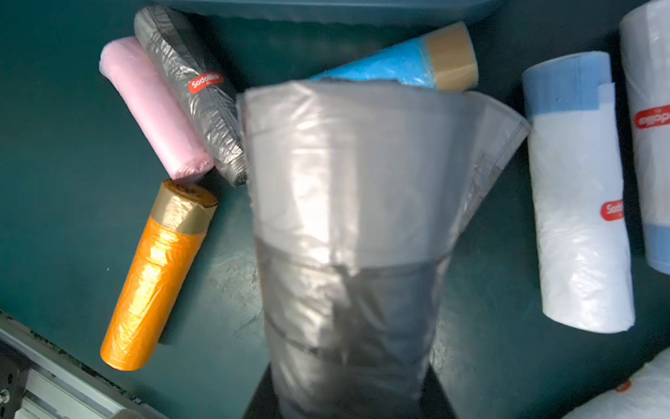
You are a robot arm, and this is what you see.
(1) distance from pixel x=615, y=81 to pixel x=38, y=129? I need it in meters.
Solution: 0.526 meters
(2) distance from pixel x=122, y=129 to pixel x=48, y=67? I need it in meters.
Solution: 0.124 meters
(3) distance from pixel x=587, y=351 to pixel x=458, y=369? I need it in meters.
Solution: 0.084 meters
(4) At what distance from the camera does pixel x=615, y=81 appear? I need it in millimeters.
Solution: 203 millimeters
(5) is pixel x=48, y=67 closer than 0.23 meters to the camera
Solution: no
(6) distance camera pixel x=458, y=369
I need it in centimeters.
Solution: 24.3 centimeters
